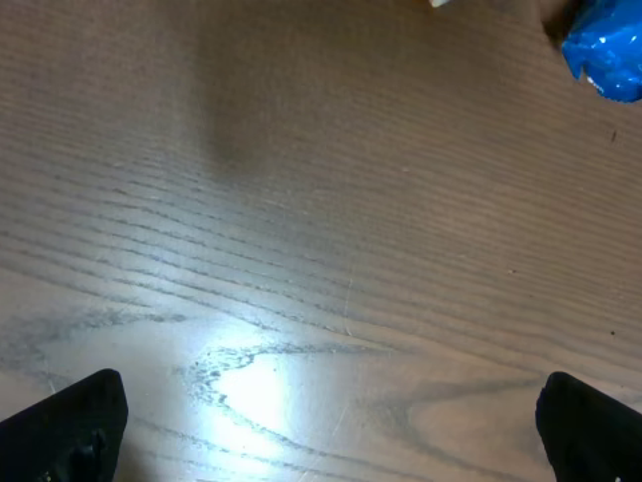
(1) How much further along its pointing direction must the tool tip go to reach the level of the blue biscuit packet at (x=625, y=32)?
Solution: Approximately 133 millimetres
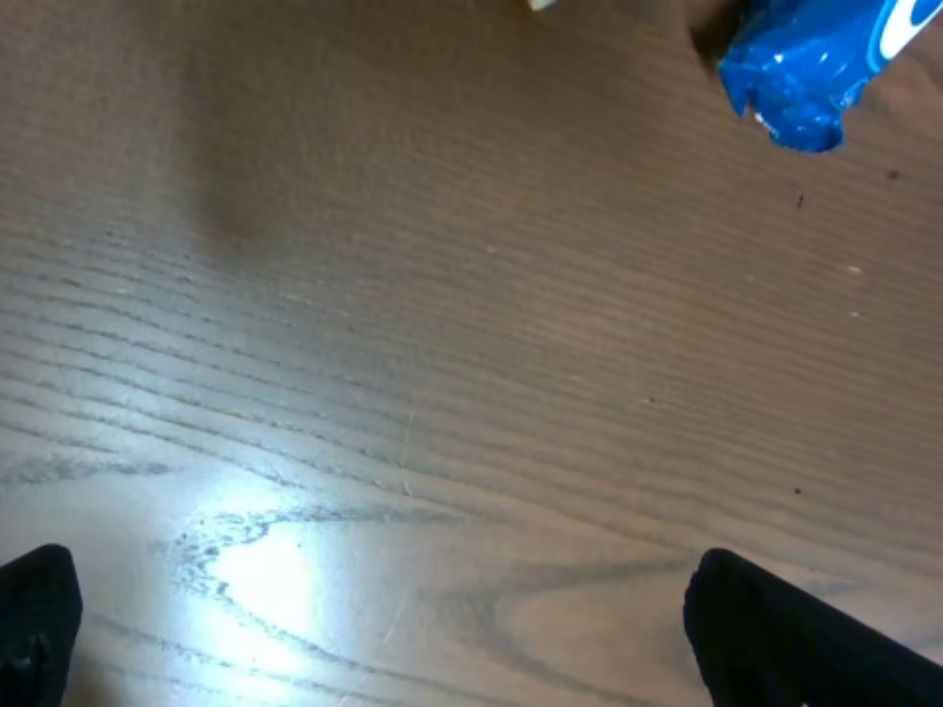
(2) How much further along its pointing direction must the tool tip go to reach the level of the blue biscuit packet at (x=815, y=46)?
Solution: Approximately 133 millimetres
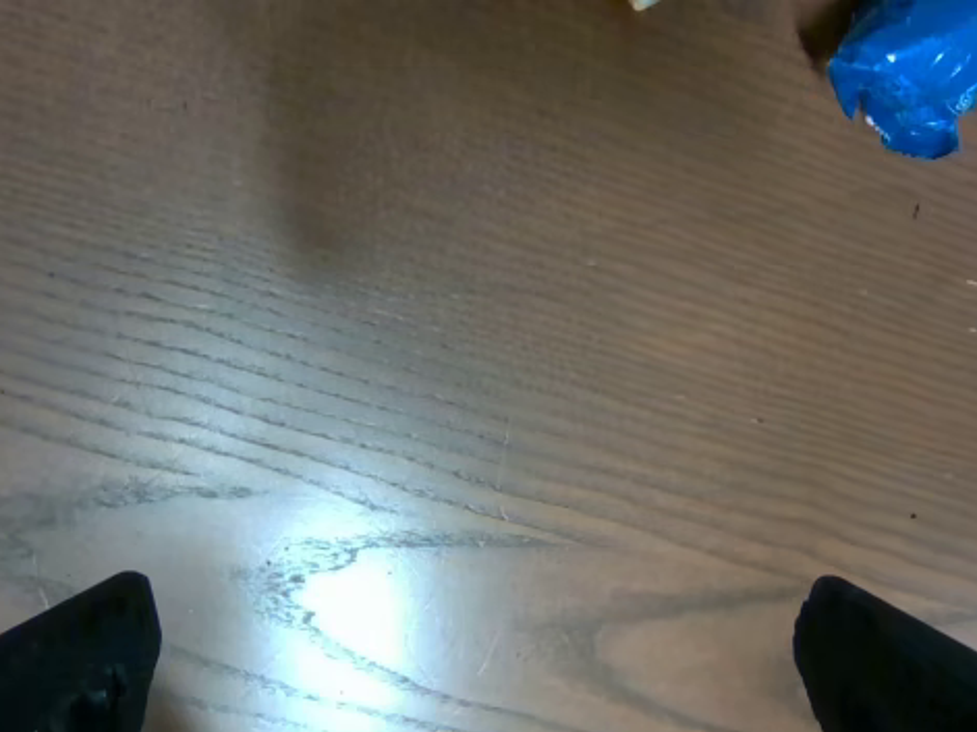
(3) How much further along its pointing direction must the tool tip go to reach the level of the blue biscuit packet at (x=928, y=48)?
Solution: Approximately 133 millimetres
